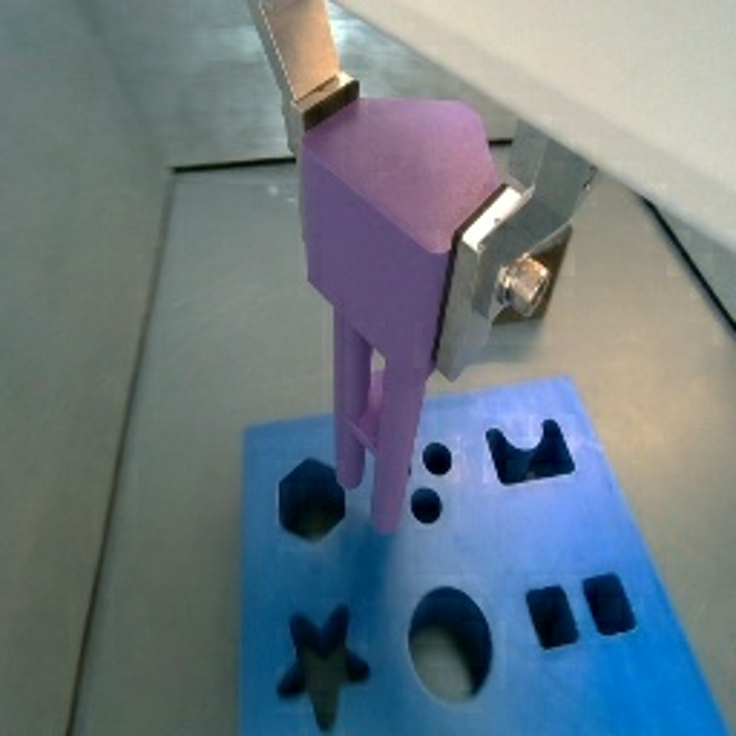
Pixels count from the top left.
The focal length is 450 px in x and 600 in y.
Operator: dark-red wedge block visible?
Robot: no
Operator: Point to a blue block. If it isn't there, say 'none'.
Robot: (590, 533)
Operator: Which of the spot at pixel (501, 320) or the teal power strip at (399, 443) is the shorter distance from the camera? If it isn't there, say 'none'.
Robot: none
